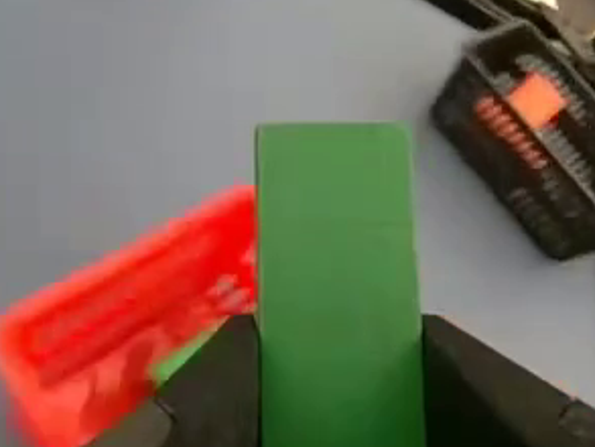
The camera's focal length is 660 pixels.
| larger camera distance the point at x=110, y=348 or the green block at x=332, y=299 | The point at x=110, y=348. |
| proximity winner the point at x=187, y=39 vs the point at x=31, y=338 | The point at x=31, y=338. |
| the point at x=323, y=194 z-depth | 103 millimeters. |
